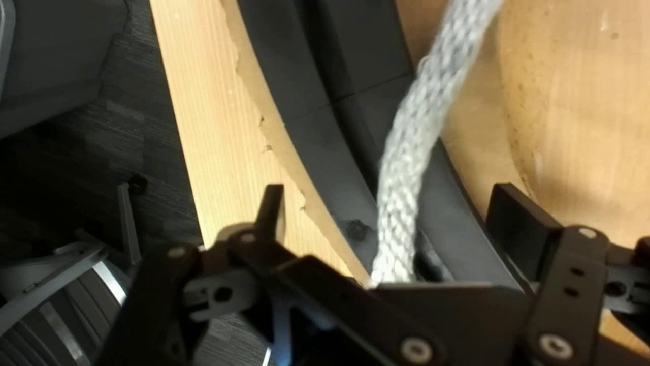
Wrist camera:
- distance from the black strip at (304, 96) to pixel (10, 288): 1267 mm
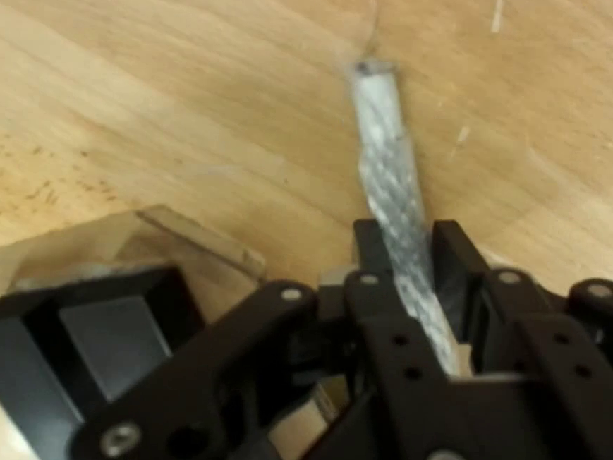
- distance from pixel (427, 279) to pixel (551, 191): 47 mm
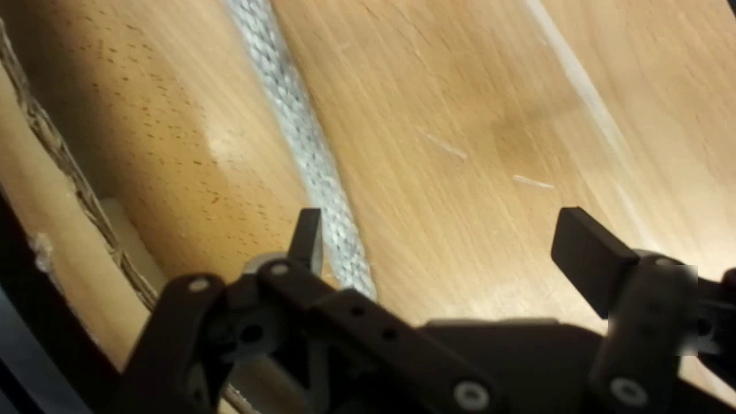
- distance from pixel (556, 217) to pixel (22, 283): 236 mm
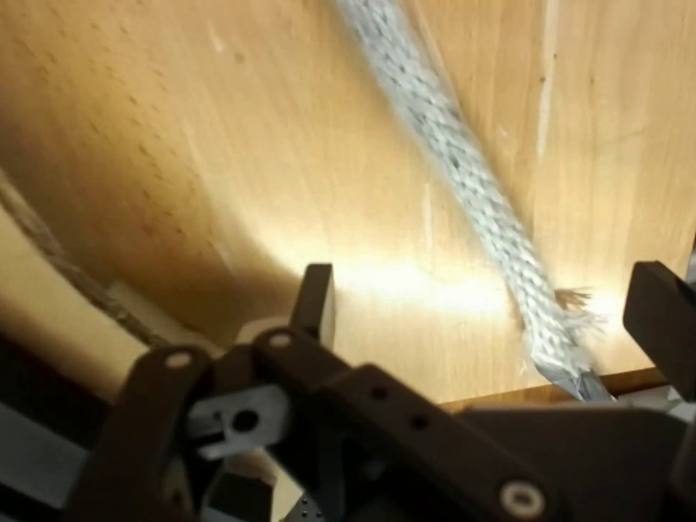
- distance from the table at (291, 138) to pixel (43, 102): 81 mm
